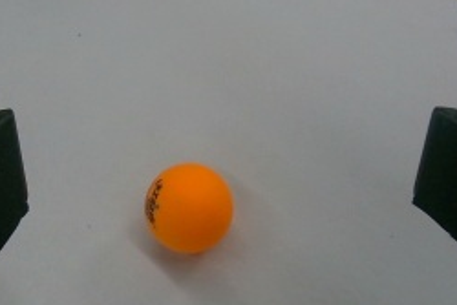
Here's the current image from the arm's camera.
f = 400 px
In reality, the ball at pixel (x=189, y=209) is 38 mm wide.
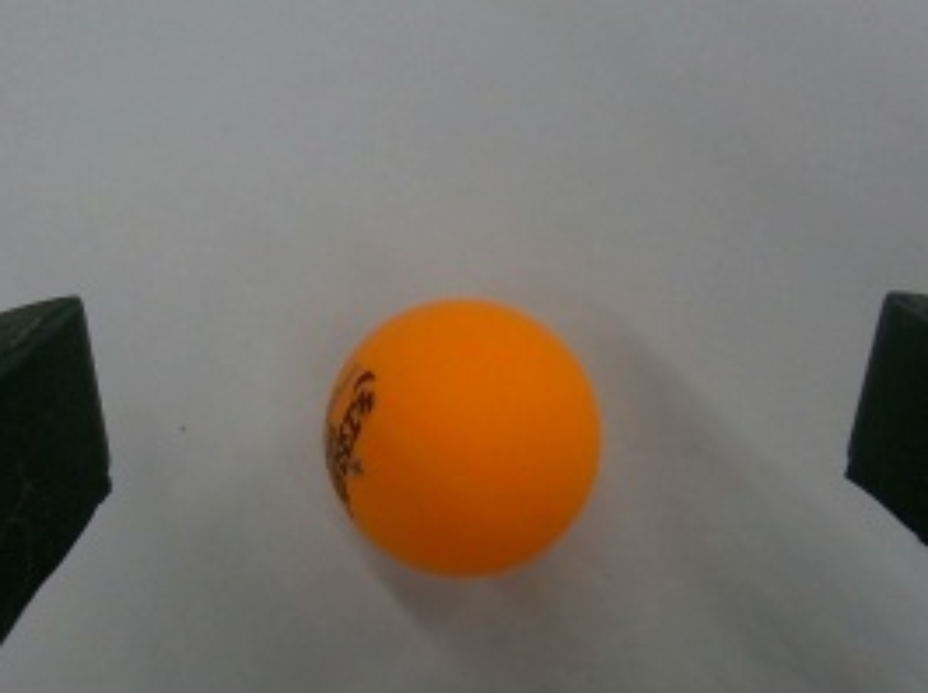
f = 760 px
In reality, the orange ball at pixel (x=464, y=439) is 38 mm wide.
